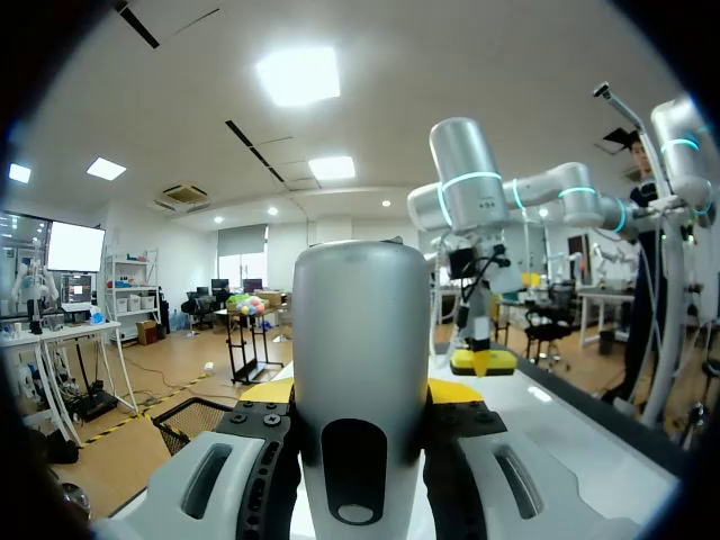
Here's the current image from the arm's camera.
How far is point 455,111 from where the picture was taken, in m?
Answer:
1.871 metres
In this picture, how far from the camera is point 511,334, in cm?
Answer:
311.7 centimetres
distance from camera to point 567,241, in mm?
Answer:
3984 millimetres
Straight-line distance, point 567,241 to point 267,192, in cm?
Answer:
647.9 centimetres
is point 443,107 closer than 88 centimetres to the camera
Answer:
No
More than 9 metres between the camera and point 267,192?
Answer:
No
